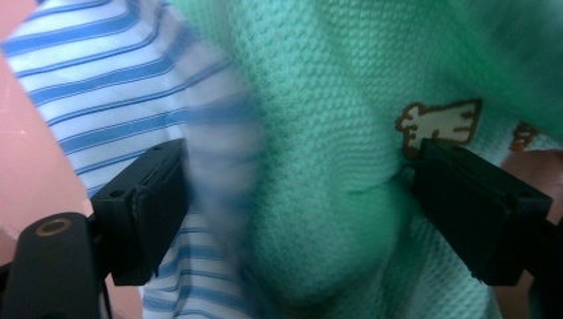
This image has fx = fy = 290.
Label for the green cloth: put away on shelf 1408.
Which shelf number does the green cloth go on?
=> Shelf 1408.
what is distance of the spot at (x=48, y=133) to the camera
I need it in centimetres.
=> 11.8
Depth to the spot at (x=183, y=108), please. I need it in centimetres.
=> 9.7
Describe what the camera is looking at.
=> The view is a close-up of soft fabric lying on a pinkish surface. A textured green cloth with a small brown-outlined pale design fills much of the picture, next to a white cloth with blue stripes. Dark parts of a gripper reach in from the left and right.
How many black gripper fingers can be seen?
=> Two black gripper fingers can be seen.
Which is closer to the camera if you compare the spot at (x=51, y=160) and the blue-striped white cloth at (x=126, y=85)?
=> blue-striped white cloth at (x=126, y=85)
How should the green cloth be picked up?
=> Pinch a raised fold of the fabric gently and lift it slowly so that it doesn't drag the striped cloth along.
